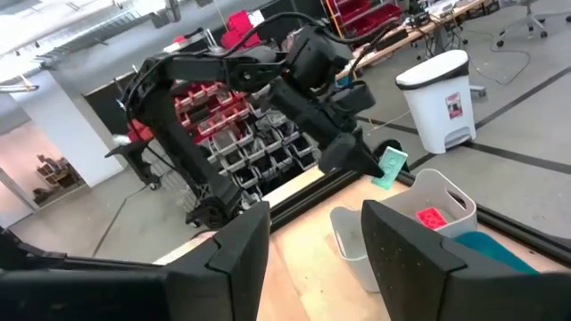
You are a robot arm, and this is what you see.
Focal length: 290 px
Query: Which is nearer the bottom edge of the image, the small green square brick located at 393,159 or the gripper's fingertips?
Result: the gripper's fingertips
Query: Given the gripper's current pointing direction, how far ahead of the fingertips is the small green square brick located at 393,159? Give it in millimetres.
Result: 314 millimetres
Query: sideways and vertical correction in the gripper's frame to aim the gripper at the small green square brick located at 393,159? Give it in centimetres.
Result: right by 15.1 centimetres, down by 9.3 centimetres
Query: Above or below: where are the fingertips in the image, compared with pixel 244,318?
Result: above
